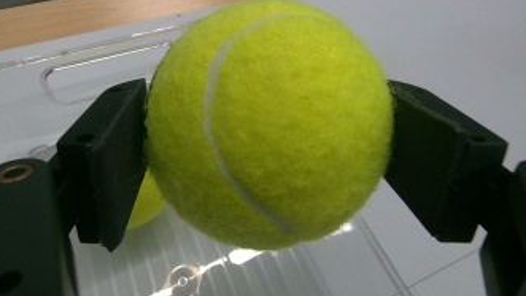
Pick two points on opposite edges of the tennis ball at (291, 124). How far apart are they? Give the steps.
True size ≈ 6.7 cm
Endpoints: (146, 124), (391, 124)
Size in pixels = 391 − 146 = 245 px
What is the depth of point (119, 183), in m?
0.09
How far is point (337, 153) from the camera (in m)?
0.08
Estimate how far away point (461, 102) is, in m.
0.30
